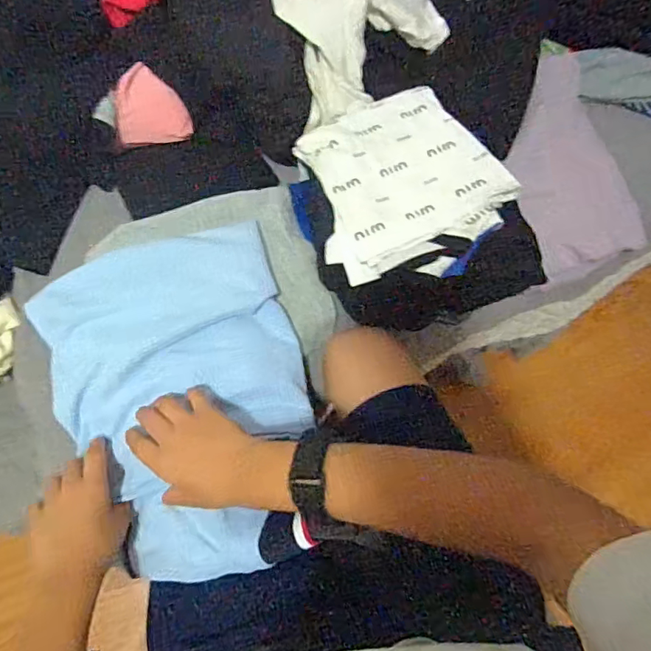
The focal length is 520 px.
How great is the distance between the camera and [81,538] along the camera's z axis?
381mm

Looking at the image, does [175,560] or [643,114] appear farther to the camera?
[643,114]

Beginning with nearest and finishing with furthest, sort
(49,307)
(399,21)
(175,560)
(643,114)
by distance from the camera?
(175,560) < (49,307) < (399,21) < (643,114)

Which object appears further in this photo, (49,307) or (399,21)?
(399,21)

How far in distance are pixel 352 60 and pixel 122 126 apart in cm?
28.2

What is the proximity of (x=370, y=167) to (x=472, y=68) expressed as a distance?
22.6 cm

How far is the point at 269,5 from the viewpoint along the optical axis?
0.573 meters

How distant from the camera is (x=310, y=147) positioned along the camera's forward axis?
21.60 inches

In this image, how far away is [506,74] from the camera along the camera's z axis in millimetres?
621

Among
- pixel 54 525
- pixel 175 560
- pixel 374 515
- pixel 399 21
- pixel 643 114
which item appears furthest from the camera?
pixel 643 114

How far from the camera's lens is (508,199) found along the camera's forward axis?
533mm

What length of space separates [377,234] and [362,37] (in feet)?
0.856

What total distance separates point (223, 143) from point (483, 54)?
33.9 centimetres

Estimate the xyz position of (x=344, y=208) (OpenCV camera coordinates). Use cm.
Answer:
(1.7, -12.4, 52.2)

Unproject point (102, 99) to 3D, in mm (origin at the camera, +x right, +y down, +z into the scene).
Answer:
(-252, -256, 534)

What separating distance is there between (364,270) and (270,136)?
0.225 metres

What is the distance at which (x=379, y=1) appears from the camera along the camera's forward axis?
22.17 inches

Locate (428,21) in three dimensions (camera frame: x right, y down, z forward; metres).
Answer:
(0.124, -0.376, 0.609)

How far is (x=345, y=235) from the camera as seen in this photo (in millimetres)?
523

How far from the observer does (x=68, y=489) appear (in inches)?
16.54

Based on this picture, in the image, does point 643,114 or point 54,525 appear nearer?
point 54,525

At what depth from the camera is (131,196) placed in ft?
1.938

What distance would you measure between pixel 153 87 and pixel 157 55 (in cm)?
5.6
